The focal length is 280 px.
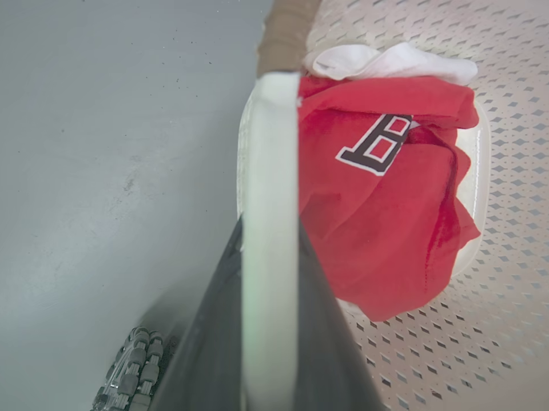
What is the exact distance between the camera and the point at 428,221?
22.2 centimetres

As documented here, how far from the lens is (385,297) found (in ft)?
0.74

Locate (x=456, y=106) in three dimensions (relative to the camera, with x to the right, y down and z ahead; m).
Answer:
(0.140, -0.076, 0.209)

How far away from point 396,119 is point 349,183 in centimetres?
6.8

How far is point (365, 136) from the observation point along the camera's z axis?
0.20 metres

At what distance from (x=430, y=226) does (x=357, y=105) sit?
115 millimetres

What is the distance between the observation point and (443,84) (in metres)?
0.21

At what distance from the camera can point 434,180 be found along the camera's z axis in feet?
0.71

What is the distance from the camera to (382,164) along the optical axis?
0.19 metres

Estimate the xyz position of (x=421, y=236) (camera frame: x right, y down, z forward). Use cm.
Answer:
(11.7, 2.4, 22.1)

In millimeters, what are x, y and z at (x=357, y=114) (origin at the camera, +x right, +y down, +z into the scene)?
(62, -68, 206)

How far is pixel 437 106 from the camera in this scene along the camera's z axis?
8.12 inches

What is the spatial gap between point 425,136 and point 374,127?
5.5 cm

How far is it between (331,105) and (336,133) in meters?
0.02

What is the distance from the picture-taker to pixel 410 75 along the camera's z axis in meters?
0.21

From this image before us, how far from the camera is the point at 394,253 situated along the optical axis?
212 millimetres
